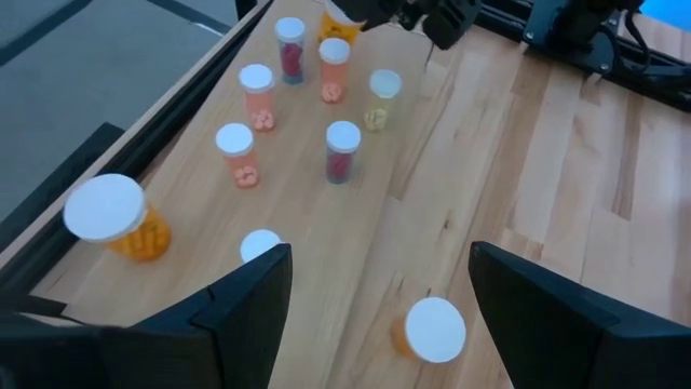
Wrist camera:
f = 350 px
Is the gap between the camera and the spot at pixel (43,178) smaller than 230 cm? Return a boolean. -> True
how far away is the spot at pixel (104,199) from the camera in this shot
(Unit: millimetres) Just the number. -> 220
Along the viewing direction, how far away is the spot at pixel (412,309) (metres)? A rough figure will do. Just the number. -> 0.26
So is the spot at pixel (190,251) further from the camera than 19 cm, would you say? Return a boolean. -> True
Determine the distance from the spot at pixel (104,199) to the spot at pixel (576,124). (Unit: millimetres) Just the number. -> 513
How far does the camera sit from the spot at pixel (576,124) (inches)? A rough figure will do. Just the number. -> 18
